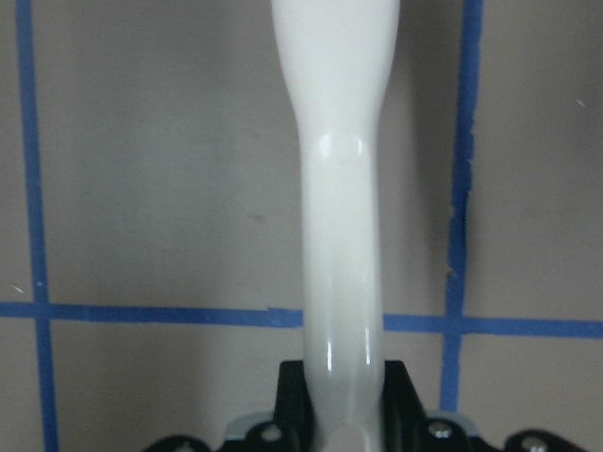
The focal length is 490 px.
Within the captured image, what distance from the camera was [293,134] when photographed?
25.8cm

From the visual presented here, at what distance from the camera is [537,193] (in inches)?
9.76

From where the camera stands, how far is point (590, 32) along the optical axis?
23.3 centimetres

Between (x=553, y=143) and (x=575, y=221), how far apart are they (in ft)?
0.14

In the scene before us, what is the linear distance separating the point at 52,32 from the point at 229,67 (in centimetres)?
10.0

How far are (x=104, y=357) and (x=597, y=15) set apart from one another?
1.055 feet

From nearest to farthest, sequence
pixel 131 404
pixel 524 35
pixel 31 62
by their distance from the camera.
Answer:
pixel 524 35, pixel 31 62, pixel 131 404

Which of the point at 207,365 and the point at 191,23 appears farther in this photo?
the point at 207,365

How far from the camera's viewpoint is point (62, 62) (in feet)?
0.87

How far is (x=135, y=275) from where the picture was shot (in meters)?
0.28

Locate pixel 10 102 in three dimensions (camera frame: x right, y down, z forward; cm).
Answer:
(-16.3, -6.9, 27.4)

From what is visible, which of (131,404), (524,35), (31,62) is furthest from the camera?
(131,404)

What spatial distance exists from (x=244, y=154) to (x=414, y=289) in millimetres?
117

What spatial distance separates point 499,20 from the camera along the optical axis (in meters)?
0.24

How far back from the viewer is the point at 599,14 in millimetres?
231

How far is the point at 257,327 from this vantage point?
27.9 centimetres

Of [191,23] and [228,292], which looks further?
[228,292]

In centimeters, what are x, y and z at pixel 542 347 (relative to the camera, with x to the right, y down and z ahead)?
(12.9, 6.5, 26.1)

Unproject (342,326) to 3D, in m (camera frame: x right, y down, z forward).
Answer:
(0.012, 0.029, 0.142)

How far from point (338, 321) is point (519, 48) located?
0.584ft

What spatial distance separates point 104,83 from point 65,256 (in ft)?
0.33

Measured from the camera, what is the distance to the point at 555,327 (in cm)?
25.9

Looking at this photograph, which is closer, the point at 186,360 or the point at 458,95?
the point at 458,95
